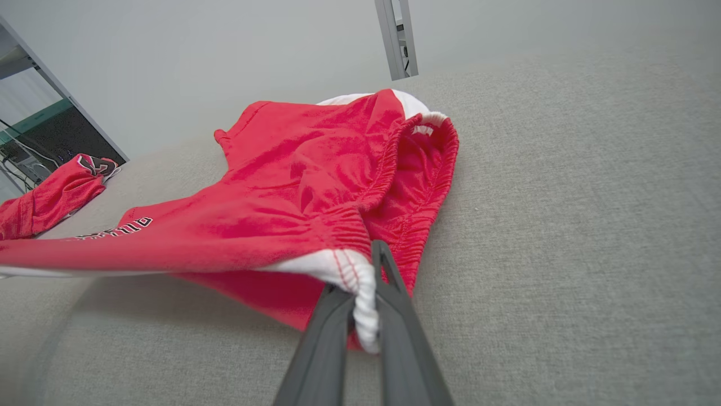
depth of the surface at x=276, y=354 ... 0.161 metres.
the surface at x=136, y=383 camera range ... 0.180 metres.
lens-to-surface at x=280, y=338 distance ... 0.167 metres.
